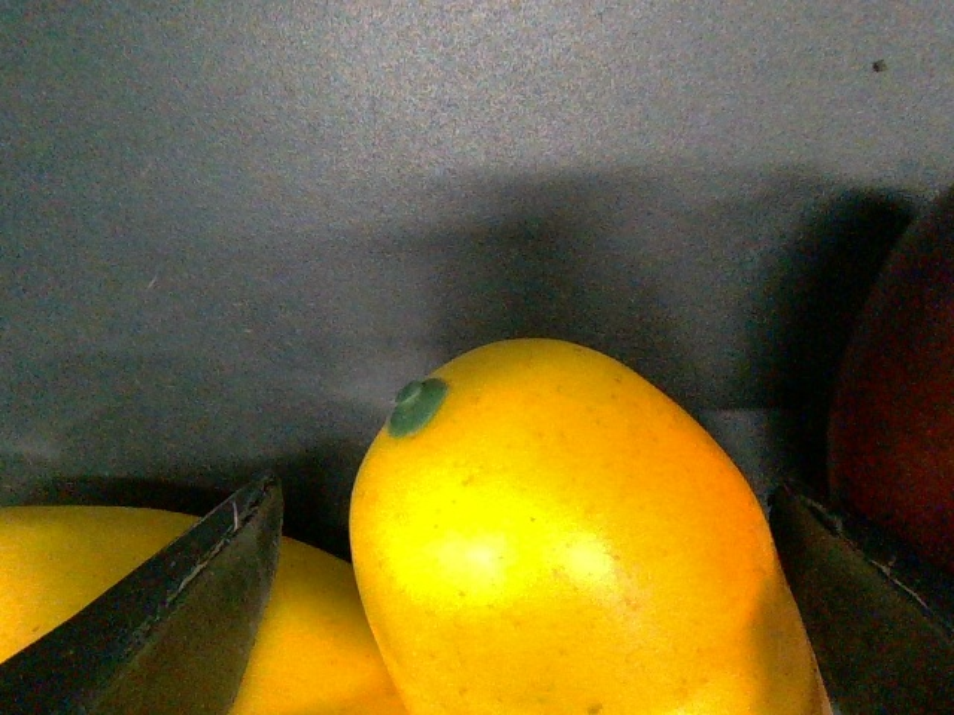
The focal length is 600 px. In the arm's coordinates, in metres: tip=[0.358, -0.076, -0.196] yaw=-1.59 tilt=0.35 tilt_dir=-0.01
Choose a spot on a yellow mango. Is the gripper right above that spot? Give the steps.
Yellow mango: at (567, 553)
Going straight down, the gripper lands at: (524, 497)
Gap right in the picture ≈ 0.002 m
Gap up in the picture ≈ 0.007 m (as if seen from straight overhead; perspective puts the point's pixel below the landing spot)
Picture right, in the arm's axes = (cos(yaw), sin(yaw)) = (cos(-1.59), sin(-1.59)) = (-0.019, -1.000)
Picture up, in the arm's axes = (-sin(yaw), cos(yaw)) = (1.000, -0.019)
Move = gap right * picture right + gap up * picture up = 0.002 * (-0.019, -1.000) + 0.007 * (1.000, -0.019) = (0.007, -0.002) m
Goal = tip + move = (0.358, -0.076) + (0.007, -0.002) = (0.365, -0.078) m
Length of the move = sqrt(0.007^2 + (-0.002)^2) = 0.007 m
Lined up (within 0.02 m)? 0.007 < 0.02, so yes
